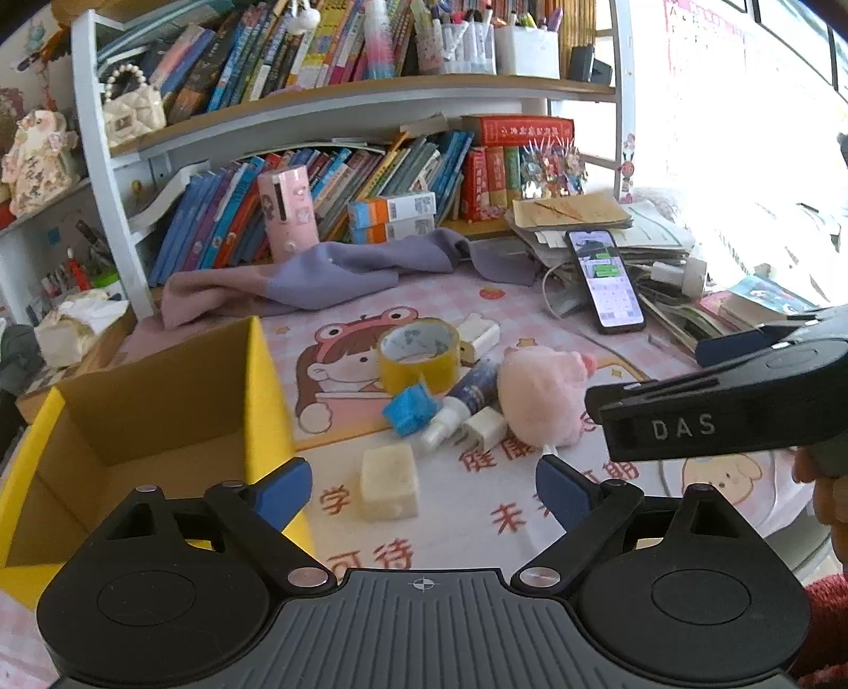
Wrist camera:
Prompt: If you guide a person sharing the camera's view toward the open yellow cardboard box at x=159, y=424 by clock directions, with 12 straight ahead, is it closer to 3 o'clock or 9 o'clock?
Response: 9 o'clock

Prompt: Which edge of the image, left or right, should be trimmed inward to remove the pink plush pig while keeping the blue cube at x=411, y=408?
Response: right

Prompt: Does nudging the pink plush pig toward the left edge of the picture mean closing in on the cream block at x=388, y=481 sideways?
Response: yes

